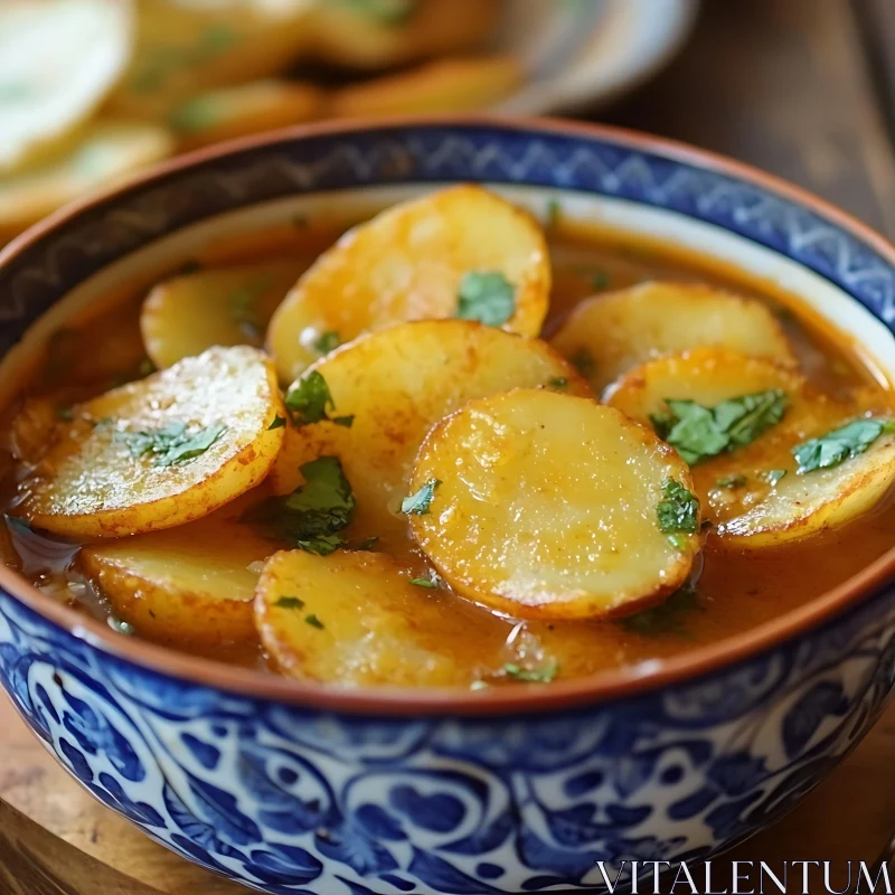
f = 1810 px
Prompt: Determine the physical width of the parsley fleck on broth at column 310, row 509.
Response: about 16 mm

